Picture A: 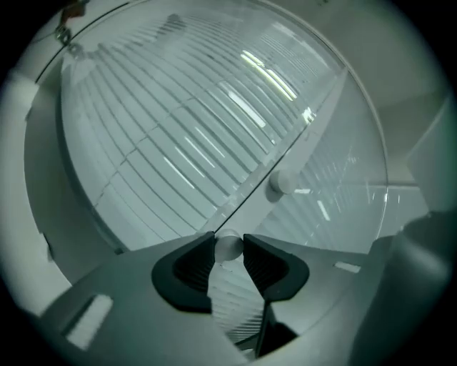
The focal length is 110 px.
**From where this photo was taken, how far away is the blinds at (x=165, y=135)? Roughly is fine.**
128 millimeters

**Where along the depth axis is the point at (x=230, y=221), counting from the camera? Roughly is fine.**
113 millimeters

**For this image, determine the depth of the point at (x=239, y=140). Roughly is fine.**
149 millimeters

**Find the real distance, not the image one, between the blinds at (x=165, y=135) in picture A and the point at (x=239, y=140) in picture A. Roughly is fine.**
104 millimeters

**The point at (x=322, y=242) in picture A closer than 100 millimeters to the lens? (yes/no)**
no

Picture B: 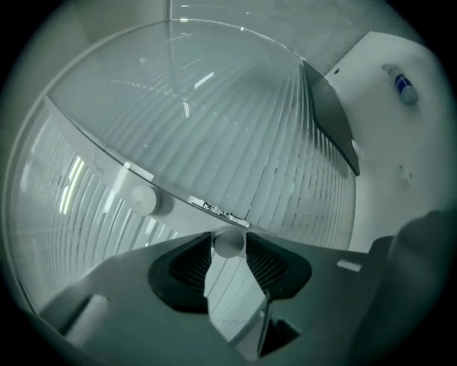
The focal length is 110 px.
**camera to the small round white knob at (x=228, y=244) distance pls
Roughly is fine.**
100 millimeters

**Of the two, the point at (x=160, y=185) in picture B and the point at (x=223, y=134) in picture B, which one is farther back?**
the point at (x=223, y=134) in picture B

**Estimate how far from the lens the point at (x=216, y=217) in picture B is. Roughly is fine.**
113 millimeters

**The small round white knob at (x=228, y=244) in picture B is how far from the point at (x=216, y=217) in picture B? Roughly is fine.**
30 millimeters

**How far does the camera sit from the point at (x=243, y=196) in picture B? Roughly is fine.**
154 millimeters

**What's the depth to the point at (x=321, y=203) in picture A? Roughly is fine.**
174 millimeters

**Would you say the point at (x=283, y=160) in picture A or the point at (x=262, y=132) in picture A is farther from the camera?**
the point at (x=262, y=132) in picture A

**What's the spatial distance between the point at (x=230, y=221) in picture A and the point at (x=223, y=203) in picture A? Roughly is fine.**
37 millimeters

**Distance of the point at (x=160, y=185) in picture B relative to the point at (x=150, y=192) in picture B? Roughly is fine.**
32 millimeters

